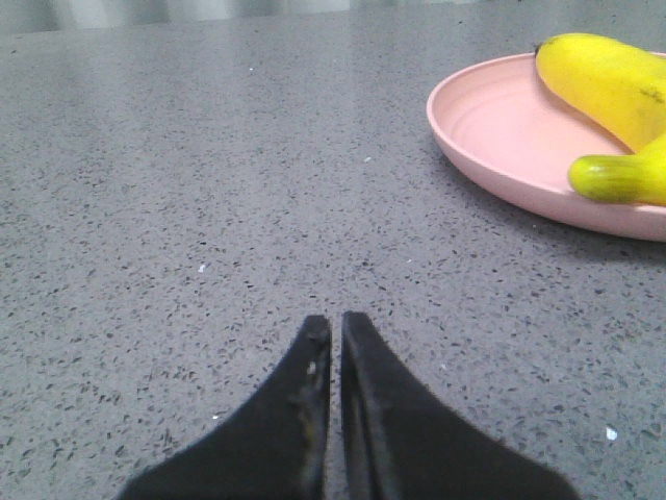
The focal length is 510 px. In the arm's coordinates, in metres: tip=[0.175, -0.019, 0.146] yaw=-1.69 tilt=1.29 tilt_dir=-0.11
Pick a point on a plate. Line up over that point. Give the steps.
Plate: pixel (500, 126)
Spot straight below the gripper: (330, 471)
Offset right in the image ≈ 0.101 m
Offset up in the image ≈ 0.210 m
Image right, in the arm's axes = (cos(yaw), sin(yaw)) = (cos(-1.69), sin(-1.69)) = (-0.119, -0.993)
Image up, in the arm's axes = (-sin(yaw), cos(yaw)) = (0.993, -0.119)
Move = offset right · image right + offset up · image up = 0.101 · (-0.119, -0.993) + 0.210 · (0.993, -0.119) = (0.197, -0.125) m
Target = tip + move = (0.175, -0.019) + (0.197, -0.125) = (0.372, -0.144) m
Distance to move = √(0.197² + (-0.125)²) = 0.233 m
Already lined up (within 0.02 m)? 0.233 ≥ 0.02, so no
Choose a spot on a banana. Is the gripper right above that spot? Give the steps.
Banana: pixel (610, 90)
Spot straight below the gripper: (330, 471)
Offset right in the image ≈ 0.143 m
Offset up in the image ≈ 0.183 m
Image right, in the arm's axes = (cos(yaw), sin(yaw)) = (cos(-1.69), sin(-1.69)) = (-0.119, -0.993)
Image up, in the arm's axes = (-sin(yaw), cos(yaw)) = (0.993, -0.119)
Move = offset right · image right + offset up · image up = 0.143 · (-0.119, -0.993) + 0.183 · (0.993, -0.119) = (0.165, -0.164) m
Target = tip + move = (0.175, -0.019) + (0.165, -0.164) = (0.340, -0.183) m
Distance to move = √(0.165² + (-0.164)²) = 0.233 m
Lined up (within 0.02 m)? 0.233 ≥ 0.02, so no
